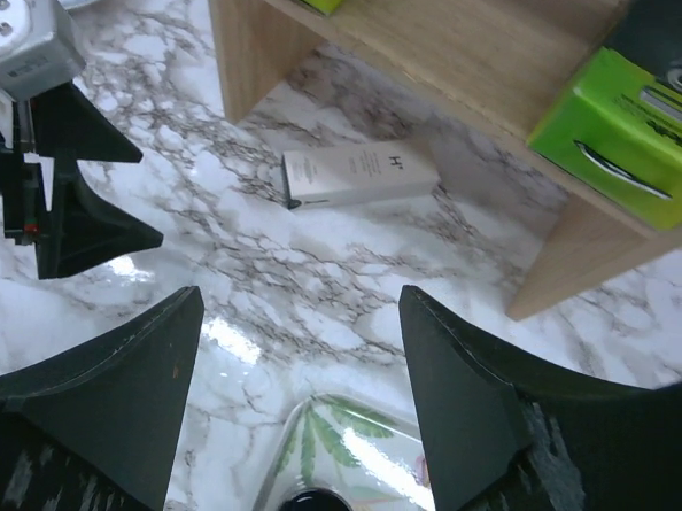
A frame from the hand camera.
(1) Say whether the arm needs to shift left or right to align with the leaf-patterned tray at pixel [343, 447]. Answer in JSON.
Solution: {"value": "right"}
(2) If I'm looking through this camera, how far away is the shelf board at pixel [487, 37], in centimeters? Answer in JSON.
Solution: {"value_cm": 33.1}
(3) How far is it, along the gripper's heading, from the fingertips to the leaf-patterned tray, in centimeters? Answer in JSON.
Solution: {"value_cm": 3.6}
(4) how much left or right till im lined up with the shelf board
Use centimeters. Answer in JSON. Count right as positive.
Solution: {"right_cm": 13.3}
